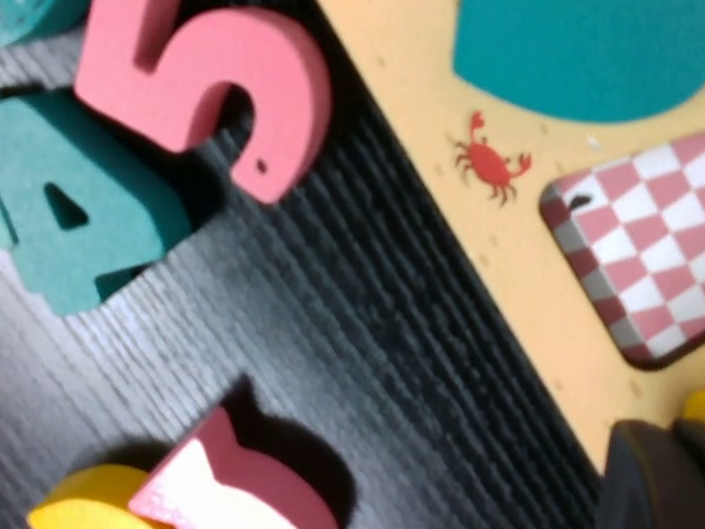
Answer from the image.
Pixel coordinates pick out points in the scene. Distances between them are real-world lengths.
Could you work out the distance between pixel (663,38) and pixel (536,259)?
3.6 centimetres
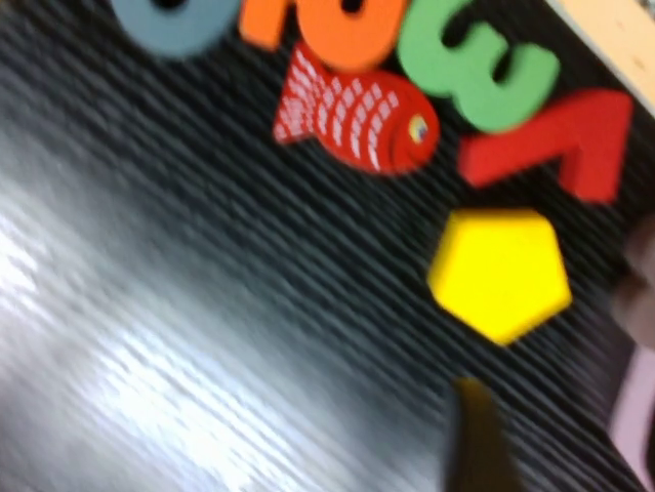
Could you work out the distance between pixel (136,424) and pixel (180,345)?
3.1 centimetres
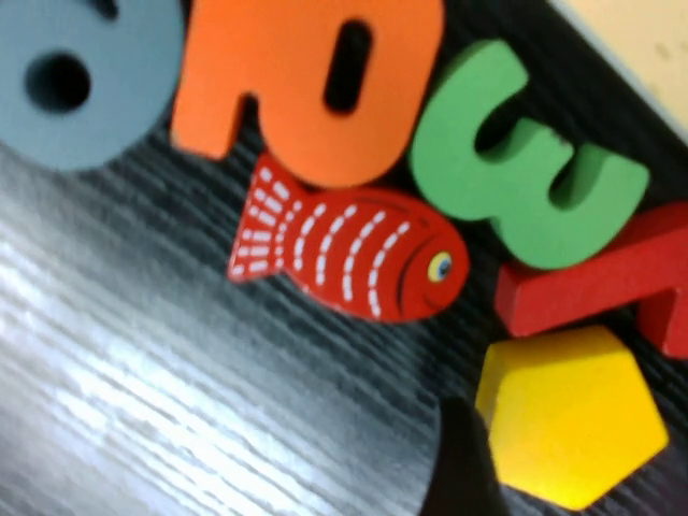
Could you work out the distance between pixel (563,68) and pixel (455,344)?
5.5 centimetres
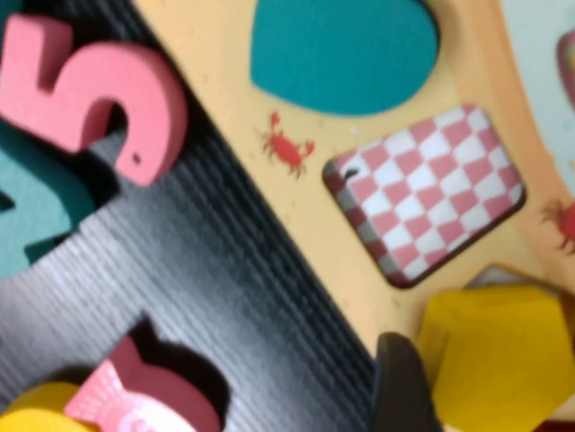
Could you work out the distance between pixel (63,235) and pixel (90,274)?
1.2 centimetres
